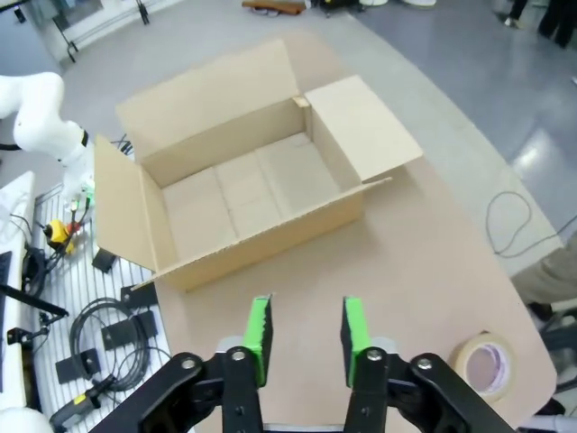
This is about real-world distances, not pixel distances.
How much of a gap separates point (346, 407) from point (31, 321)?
0.903m

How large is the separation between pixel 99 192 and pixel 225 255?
0.221 metres

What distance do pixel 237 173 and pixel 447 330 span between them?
501 mm

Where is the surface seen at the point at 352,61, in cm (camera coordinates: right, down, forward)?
(45.5, -116.6, 214.8)

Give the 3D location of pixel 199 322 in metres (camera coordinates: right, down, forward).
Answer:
(-0.156, 0.170, 0.536)

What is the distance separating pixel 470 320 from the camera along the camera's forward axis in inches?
18.71

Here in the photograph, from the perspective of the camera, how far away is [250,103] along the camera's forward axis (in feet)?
1.983

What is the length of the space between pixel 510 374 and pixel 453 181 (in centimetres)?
139.9

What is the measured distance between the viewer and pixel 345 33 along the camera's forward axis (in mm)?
2351

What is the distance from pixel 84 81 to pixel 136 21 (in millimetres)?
1202

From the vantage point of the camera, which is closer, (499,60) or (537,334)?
(537,334)

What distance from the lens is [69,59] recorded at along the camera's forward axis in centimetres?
310.2

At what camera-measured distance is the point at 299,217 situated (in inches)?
19.17

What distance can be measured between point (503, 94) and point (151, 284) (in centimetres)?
241.9

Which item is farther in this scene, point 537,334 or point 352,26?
point 352,26

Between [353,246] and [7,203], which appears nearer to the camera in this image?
[353,246]

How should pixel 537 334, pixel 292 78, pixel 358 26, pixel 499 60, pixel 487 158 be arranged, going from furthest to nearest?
pixel 358 26, pixel 499 60, pixel 487 158, pixel 292 78, pixel 537 334

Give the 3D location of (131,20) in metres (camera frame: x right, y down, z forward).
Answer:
(-1.968, -2.520, 3.185)

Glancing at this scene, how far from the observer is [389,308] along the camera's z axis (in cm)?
50.7

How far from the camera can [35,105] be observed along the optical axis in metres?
0.561

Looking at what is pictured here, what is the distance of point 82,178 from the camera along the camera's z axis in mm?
798

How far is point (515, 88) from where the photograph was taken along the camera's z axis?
1.881m

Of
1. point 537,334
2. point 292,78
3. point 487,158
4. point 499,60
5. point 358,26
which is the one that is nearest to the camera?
point 537,334
